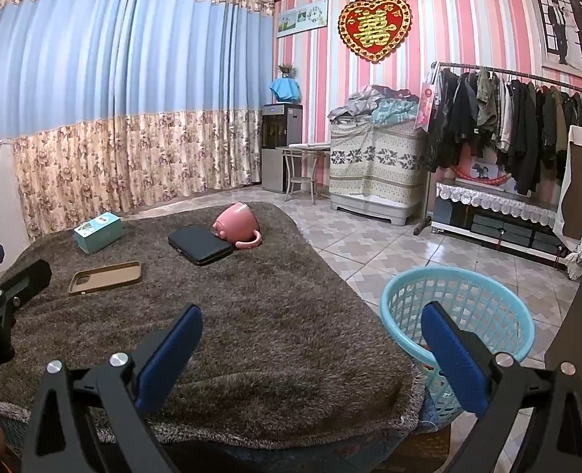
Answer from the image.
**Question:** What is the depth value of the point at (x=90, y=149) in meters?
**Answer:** 1.82 metres.

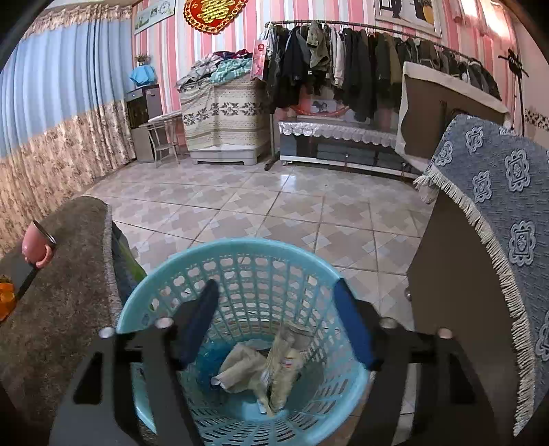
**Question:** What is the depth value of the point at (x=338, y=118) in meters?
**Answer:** 1.76 metres.

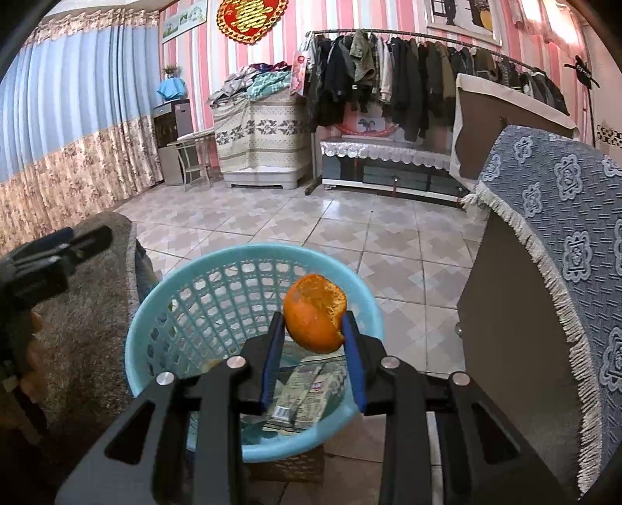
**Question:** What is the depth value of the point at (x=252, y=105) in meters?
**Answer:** 1.58 metres.

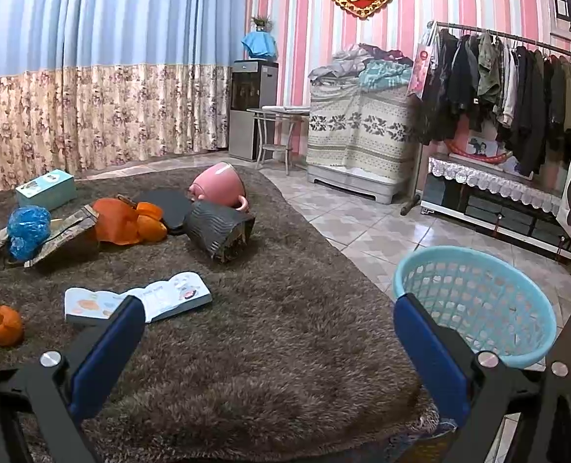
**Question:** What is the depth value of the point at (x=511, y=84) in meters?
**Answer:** 1.26 metres.

